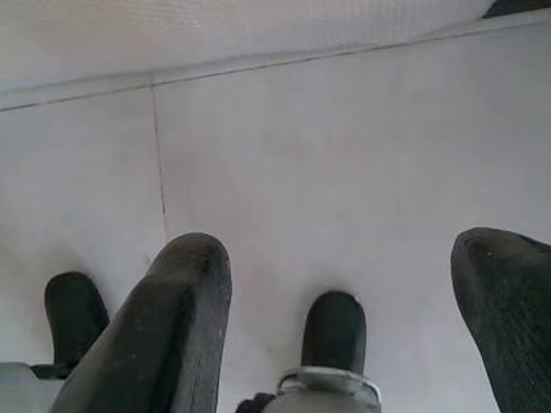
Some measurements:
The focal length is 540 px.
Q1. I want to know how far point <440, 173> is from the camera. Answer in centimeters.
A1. Depth: 61.5 centimeters.

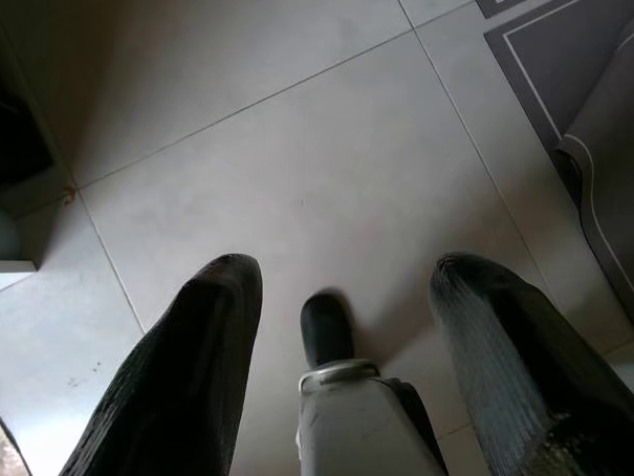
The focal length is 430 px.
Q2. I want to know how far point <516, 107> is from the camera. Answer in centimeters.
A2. Depth: 66.4 centimeters.

